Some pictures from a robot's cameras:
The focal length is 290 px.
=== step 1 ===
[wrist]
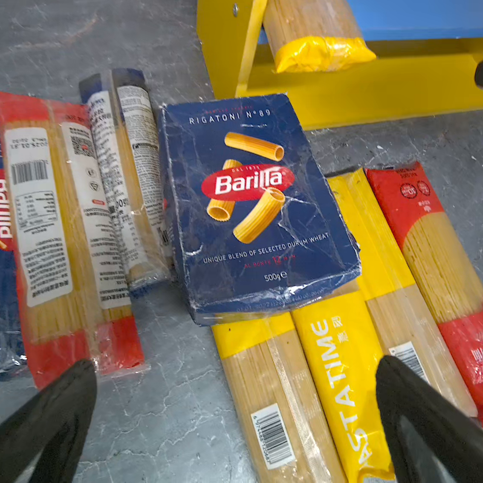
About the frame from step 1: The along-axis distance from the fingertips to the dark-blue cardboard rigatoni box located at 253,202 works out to 17.4 centimeters.
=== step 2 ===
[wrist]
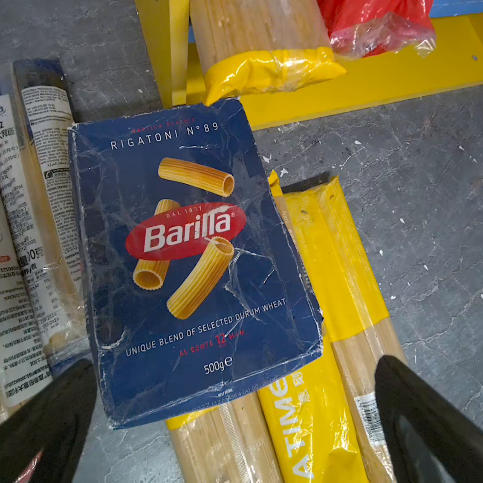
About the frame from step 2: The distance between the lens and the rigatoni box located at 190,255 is 20.6 centimeters.
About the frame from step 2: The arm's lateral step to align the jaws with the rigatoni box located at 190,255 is 3.1 centimeters to the left.
